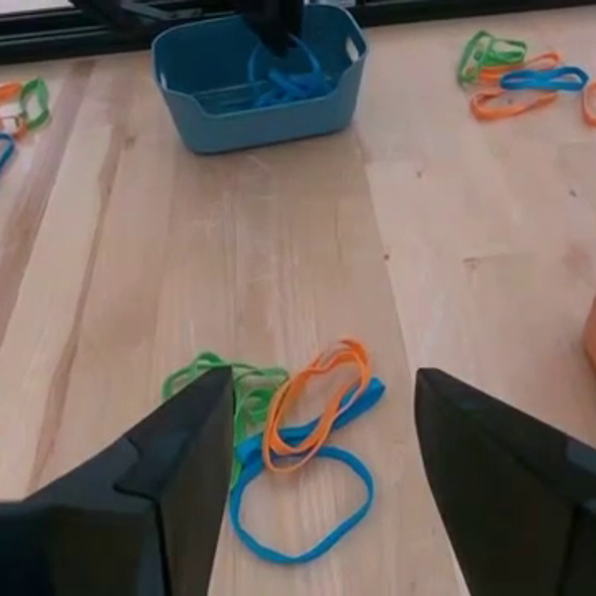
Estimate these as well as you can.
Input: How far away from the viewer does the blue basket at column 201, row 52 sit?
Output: 43 cm
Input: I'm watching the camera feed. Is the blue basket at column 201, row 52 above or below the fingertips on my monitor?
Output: Above
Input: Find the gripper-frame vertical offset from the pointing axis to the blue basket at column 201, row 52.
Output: 9 cm up
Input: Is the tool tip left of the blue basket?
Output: Nope
